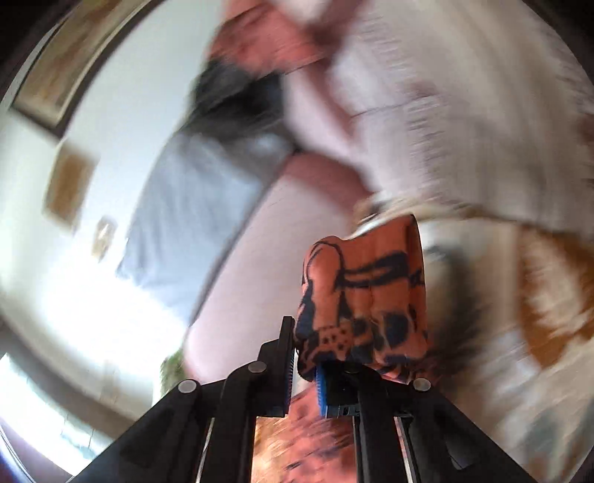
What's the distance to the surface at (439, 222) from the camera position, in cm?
~23.6 cm
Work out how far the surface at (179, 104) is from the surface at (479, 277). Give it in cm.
~89.9 cm
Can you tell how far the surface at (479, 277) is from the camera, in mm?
~169 mm
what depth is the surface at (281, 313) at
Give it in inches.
~20.9 in
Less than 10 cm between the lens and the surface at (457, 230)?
no
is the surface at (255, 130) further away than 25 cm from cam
yes
